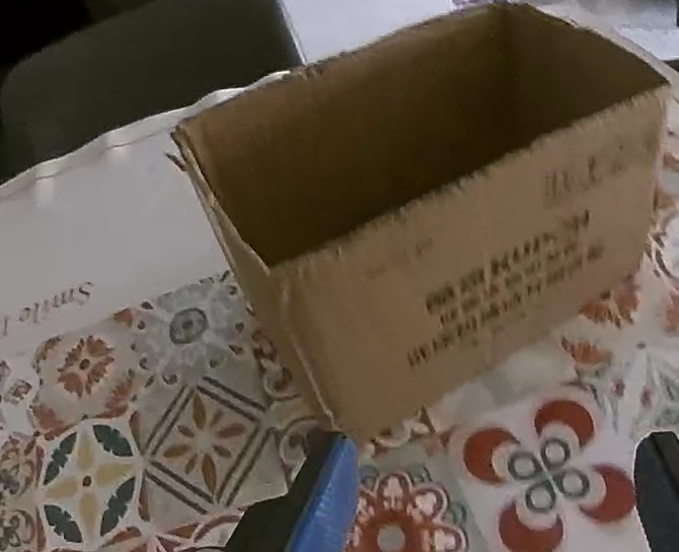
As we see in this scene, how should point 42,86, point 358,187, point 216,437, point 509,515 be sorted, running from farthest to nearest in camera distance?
point 42,86, point 358,187, point 216,437, point 509,515

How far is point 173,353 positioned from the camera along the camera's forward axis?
42.8 cm

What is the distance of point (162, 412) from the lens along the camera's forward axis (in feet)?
1.294

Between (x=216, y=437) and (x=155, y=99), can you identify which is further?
(x=155, y=99)

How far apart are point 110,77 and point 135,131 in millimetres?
81

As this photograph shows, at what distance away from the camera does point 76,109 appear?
67.0cm

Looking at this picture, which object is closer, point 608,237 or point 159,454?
point 608,237

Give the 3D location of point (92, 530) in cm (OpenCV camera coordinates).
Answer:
(-16.2, 15.2, 34.6)

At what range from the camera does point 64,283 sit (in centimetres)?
51.2

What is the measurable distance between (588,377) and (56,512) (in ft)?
1.145

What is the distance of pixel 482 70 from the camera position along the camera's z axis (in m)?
0.395

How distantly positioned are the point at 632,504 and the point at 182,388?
28.7 centimetres

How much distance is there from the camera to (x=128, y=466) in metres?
0.372

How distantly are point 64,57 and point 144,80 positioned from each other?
107 millimetres

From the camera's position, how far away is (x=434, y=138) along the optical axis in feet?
1.361

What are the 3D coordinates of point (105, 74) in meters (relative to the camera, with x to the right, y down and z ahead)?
(-0.282, -0.227, 0.667)

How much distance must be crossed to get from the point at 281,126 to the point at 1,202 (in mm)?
464

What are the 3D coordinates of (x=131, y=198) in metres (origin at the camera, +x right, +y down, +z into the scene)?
(-0.203, -0.073, 0.575)

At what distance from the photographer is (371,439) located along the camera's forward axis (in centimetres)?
34.6

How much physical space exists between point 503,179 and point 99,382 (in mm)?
321

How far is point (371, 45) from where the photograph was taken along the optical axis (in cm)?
35.2

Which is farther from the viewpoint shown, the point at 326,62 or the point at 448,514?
the point at 326,62

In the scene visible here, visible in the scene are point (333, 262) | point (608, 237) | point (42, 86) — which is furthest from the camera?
point (42, 86)
